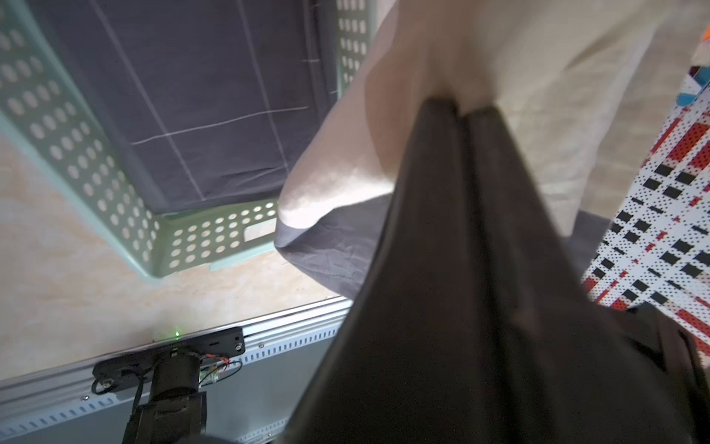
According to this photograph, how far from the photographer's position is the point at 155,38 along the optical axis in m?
0.22

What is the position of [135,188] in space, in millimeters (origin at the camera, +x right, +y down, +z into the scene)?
(-237, -29, 267)

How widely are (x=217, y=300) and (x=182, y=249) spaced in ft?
0.47

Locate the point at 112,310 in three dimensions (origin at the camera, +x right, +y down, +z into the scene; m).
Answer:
(-0.321, 0.116, 0.327)

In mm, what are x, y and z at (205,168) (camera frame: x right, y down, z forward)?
(-179, -55, 296)

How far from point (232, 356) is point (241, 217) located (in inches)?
11.69

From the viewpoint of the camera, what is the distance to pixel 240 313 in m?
0.43

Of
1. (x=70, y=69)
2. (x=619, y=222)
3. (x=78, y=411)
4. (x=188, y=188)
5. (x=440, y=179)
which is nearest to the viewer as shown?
(x=440, y=179)

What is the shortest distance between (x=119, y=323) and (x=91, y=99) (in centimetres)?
28.1

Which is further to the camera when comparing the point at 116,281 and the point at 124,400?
the point at 124,400

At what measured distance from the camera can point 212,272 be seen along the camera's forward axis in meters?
0.36

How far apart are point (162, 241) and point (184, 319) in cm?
16.6

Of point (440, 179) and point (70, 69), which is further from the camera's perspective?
point (70, 69)

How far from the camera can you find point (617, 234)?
554mm

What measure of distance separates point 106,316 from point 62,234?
140mm

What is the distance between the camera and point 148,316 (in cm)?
35.5

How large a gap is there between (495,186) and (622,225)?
0.73m

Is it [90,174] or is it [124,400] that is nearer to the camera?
[90,174]

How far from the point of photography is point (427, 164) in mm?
69

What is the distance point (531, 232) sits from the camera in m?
0.06

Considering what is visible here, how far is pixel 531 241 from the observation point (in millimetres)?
60

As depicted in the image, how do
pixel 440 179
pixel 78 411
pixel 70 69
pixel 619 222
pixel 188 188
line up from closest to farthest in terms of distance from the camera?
pixel 440 179 < pixel 70 69 < pixel 188 188 < pixel 78 411 < pixel 619 222

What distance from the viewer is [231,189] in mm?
322
